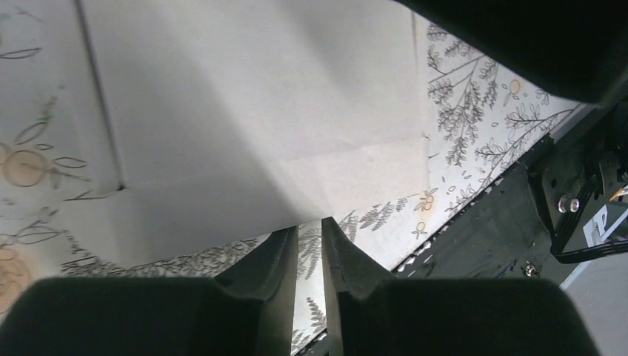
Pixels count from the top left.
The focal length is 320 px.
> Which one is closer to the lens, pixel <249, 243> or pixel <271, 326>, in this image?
pixel <271, 326>
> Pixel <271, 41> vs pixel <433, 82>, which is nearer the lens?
pixel <271, 41>
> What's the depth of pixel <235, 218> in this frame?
13.1cm
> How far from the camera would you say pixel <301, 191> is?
14.1cm
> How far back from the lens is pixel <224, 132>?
12.5cm
